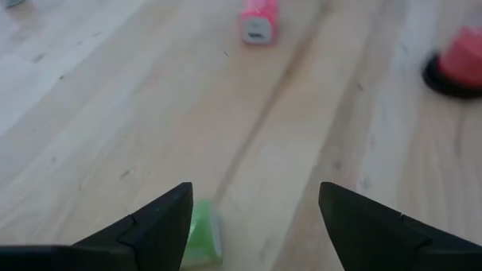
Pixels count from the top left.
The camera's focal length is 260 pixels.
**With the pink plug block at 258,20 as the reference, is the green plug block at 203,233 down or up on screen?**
Down.

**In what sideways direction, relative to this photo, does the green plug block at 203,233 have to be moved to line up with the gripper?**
Right.

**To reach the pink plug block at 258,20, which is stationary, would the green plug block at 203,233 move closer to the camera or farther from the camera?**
Farther.

